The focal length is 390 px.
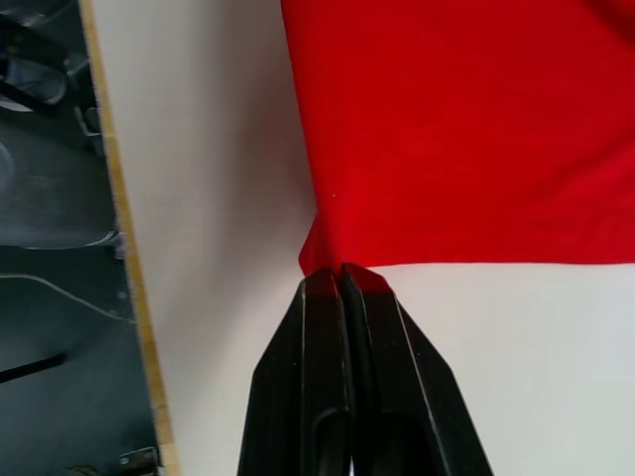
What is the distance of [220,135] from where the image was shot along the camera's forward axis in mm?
182

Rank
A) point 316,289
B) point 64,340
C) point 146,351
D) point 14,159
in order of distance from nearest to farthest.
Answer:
point 316,289
point 146,351
point 14,159
point 64,340

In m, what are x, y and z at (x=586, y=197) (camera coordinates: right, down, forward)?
(0.144, -0.020, 0.208)

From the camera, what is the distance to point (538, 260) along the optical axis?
0.654ft

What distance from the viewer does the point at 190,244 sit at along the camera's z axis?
17.2cm

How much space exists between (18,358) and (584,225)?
39.44 inches

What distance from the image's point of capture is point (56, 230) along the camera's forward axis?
324 millimetres

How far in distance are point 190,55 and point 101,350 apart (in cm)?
82.2

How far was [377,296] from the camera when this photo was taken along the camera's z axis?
0.250ft

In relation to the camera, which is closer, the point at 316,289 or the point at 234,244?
the point at 316,289

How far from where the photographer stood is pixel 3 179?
0.268 m

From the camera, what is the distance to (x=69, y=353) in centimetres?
81.1

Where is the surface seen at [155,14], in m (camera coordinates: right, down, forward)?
(-0.079, -0.107, 0.186)

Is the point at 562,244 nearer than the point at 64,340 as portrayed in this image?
Yes

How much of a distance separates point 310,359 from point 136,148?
0.495ft

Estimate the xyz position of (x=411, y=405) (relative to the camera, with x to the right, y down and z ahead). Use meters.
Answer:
(0.014, 0.025, 0.058)

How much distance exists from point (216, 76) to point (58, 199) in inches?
8.10

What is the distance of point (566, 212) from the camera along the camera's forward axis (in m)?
0.203

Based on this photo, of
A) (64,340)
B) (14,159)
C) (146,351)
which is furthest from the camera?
(64,340)

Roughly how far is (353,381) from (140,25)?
0.195m

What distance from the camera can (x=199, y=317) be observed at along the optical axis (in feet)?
0.551

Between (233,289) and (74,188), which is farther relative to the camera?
(74,188)

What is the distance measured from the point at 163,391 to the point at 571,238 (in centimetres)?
21.1
